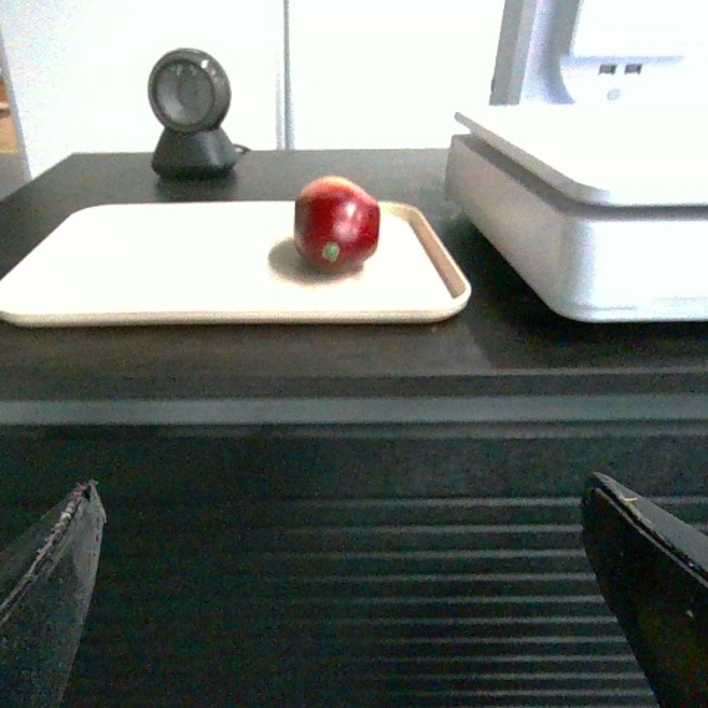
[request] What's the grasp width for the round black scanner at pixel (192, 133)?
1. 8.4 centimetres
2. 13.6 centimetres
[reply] 1.
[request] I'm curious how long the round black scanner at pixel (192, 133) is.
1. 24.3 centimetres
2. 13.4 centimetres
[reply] 2.
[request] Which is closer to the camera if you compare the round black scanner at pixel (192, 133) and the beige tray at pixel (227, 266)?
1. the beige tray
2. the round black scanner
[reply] 1.
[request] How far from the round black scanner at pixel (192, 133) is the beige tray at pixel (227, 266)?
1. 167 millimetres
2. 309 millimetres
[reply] 2.
